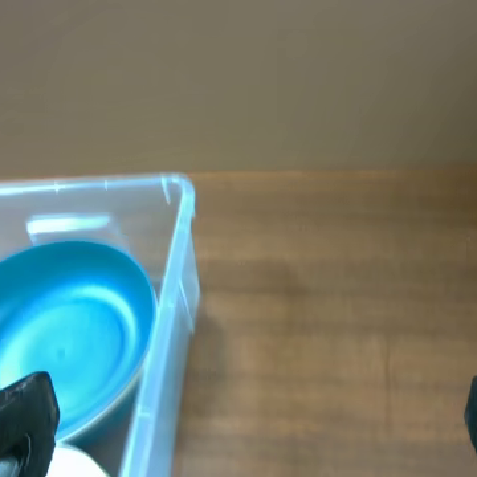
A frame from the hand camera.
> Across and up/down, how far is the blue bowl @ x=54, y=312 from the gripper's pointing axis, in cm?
22.0 cm to the left, 17.4 cm down
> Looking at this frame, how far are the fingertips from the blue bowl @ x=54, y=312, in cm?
About 39.9 cm
